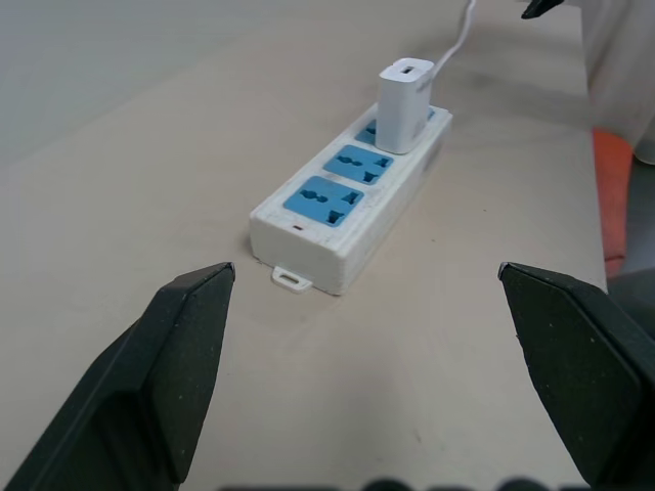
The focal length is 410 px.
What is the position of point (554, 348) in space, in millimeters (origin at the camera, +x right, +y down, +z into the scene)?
(45, 20, 79)

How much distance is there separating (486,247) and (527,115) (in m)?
0.192

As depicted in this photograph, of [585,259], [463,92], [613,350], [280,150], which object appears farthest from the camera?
[463,92]

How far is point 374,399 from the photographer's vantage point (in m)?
0.162

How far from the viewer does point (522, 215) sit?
0.255 meters

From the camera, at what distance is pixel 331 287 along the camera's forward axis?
201 millimetres

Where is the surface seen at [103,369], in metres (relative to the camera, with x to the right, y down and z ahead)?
(-0.034, 0.019, 0.061)

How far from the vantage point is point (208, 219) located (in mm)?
238

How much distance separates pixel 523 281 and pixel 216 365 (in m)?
0.072

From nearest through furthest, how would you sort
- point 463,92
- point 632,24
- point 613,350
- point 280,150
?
point 613,350
point 280,150
point 463,92
point 632,24

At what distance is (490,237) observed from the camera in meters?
0.239

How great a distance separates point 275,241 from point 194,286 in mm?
124

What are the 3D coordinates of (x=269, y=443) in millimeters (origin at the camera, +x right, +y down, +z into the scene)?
(-21, 72, 147)

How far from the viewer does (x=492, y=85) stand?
397mm

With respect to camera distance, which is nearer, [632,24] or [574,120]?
[574,120]

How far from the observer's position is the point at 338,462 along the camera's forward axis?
5.70 inches

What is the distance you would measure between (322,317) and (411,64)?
15.3cm

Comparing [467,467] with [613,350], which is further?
[467,467]

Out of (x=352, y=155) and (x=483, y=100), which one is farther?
(x=483, y=100)

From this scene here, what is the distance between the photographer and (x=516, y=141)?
32.2 centimetres

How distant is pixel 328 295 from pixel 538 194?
0.557ft

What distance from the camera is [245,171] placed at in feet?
0.904

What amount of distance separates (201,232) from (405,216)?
123 millimetres
